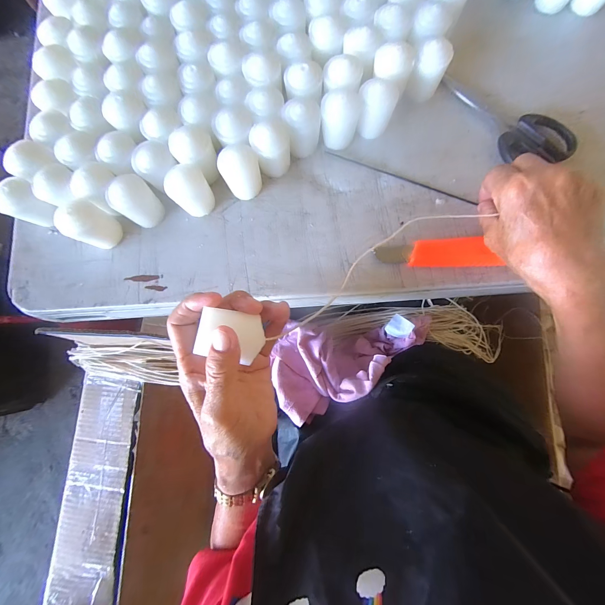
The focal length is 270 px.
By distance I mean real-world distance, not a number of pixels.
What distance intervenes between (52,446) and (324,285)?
1.34 m

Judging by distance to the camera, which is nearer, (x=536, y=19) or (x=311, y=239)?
(x=311, y=239)

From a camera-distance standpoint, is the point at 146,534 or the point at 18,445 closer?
the point at 146,534

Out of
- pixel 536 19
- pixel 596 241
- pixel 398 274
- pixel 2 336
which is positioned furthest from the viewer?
pixel 2 336

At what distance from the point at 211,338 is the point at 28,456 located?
137.9cm

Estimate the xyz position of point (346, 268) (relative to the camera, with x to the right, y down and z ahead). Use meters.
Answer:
(0.045, -0.035, 0.278)

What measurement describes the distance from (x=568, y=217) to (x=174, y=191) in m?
0.32

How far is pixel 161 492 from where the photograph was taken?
1.457 ft

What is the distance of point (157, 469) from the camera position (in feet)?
1.46

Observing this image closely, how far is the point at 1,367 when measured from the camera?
3.269 ft

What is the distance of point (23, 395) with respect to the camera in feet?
3.63

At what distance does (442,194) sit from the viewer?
28.3 cm

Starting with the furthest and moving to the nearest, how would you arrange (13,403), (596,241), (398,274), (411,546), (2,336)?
(13,403)
(2,336)
(398,274)
(596,241)
(411,546)

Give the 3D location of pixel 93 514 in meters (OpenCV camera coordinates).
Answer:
(-0.342, 0.346, 0.445)

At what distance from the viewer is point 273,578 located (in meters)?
0.18

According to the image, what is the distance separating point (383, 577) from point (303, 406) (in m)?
0.24

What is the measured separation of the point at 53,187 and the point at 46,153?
0.122ft

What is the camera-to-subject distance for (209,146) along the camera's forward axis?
0.872 ft

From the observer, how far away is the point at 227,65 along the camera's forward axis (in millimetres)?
271

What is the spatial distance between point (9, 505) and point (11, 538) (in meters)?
0.12

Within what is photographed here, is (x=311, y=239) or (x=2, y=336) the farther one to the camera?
(x=2, y=336)

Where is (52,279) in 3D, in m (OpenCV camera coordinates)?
(-0.264, -0.024, 0.287)

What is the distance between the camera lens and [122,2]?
0.944 feet
